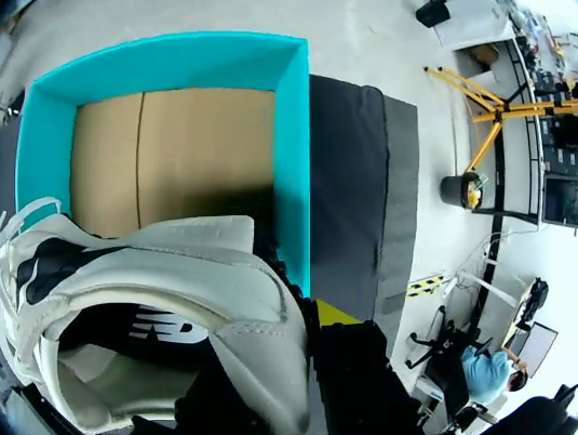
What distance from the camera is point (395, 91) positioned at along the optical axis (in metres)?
1.216

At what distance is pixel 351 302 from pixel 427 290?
1.549 meters

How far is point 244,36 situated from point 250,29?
118.0cm

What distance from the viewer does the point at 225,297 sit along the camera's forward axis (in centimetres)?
7.2

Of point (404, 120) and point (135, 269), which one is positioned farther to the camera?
point (404, 120)

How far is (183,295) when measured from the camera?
0.069 metres

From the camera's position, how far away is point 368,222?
395 millimetres

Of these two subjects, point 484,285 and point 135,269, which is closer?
point 135,269

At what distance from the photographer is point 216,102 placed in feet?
0.961

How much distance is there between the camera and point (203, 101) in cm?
28.7

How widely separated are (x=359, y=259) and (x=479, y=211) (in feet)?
6.517

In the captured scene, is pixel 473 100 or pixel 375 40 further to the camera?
pixel 473 100

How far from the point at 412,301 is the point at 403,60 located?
5.996 ft

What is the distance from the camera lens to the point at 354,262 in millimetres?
399

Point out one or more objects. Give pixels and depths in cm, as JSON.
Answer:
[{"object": "white shoe", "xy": [145, 298], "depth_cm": 6.8}, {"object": "open shoebox", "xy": [290, 168], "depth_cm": 24.7}]

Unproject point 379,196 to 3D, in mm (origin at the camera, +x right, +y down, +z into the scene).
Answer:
(167, -39, 394)

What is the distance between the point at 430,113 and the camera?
1311mm

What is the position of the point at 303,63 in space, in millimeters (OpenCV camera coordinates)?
(12, -156, 192)
